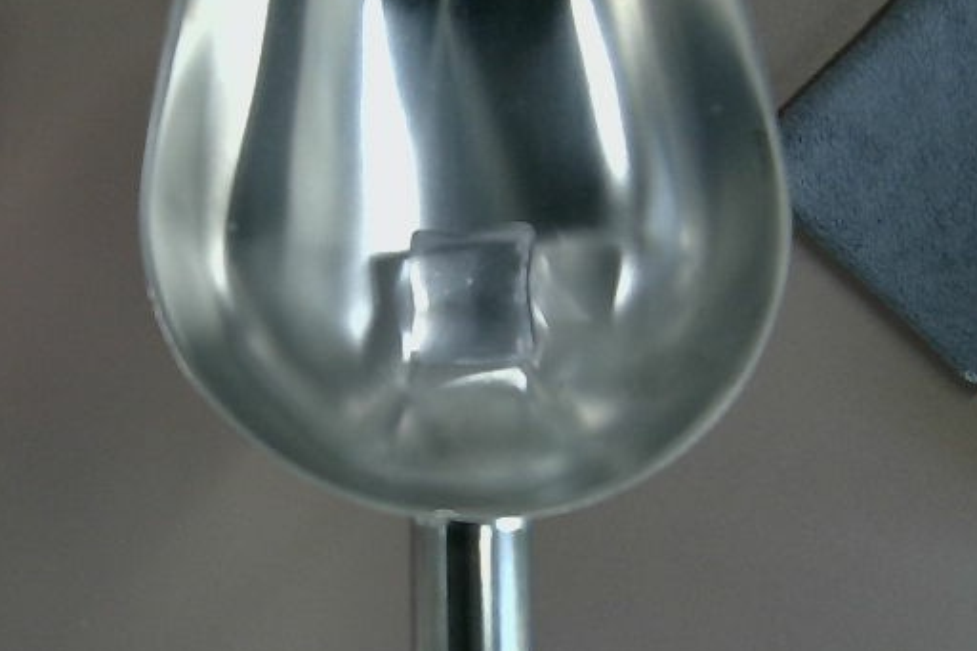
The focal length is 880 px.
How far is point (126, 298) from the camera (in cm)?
35.6
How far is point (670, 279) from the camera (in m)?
0.137
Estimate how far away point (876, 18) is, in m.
0.309
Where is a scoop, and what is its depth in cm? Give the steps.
Position in the image: (468, 201)
Edges: (187, 372), (748, 372)
Size in pixels = 748 - 187 = 561 px
Actual size ≈ 8.7 cm
Depth = focal length · actual size / size in pixels = 880 · 8.7 / 561 = 13.6 cm
